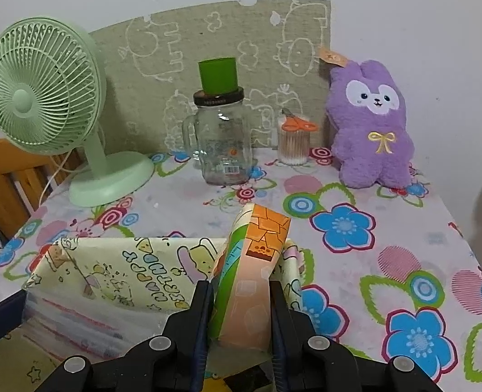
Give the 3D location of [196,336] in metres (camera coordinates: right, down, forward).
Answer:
(-0.014, 0.043, 0.078)

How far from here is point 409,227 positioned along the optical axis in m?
0.316

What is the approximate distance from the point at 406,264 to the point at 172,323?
277mm

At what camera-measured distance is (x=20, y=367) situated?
12.0 cm

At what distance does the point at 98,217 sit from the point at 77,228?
1.50 inches

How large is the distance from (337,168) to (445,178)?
1.059ft

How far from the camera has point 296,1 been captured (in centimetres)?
38.4

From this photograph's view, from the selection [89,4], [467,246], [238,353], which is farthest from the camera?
[89,4]

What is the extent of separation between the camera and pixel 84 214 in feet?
1.318

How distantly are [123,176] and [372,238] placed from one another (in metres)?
0.395

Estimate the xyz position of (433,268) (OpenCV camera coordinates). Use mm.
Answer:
(219, 77, 254)

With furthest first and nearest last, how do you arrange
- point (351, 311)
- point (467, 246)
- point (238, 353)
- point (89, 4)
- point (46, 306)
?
point (89, 4)
point (467, 246)
point (351, 311)
point (46, 306)
point (238, 353)

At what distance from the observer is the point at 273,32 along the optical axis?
0.421 meters

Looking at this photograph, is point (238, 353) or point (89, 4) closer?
point (238, 353)

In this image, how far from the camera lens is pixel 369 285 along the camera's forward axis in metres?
0.252

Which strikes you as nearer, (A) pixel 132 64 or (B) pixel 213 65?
(B) pixel 213 65

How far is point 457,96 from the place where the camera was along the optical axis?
0.422 m

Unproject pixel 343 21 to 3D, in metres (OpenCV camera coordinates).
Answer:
(0.175, -0.304, 0.393)

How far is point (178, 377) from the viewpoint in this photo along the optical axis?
0.214 feet

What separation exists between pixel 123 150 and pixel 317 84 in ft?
1.381

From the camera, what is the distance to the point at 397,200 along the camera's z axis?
14.33 inches

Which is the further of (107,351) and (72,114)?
(72,114)

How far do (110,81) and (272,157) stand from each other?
0.355m
